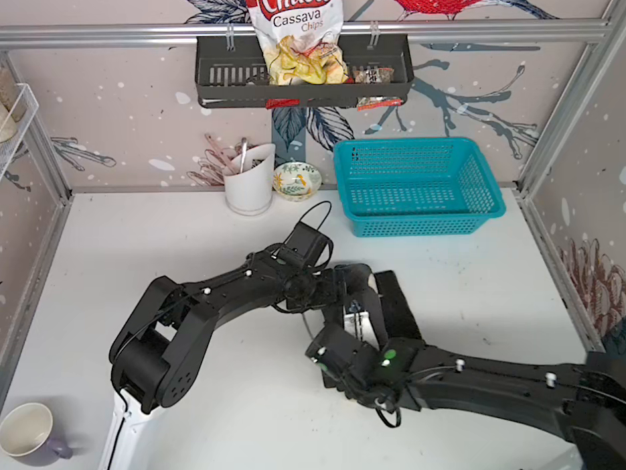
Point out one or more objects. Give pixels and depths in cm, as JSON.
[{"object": "white utensil cup", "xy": [250, 192], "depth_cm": 113.0}, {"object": "small patterned bowl", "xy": [295, 180], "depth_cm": 123.6}, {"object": "teal plastic basket", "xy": [387, 186], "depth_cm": 123.7}]
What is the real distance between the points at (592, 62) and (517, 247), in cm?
41.2
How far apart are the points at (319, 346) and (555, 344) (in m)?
0.59
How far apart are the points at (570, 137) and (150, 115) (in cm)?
96.7
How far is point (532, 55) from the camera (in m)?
1.03
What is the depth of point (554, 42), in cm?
100.1
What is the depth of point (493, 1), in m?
0.94
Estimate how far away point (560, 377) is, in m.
0.48
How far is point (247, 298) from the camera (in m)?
0.66
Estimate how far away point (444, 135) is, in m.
1.20
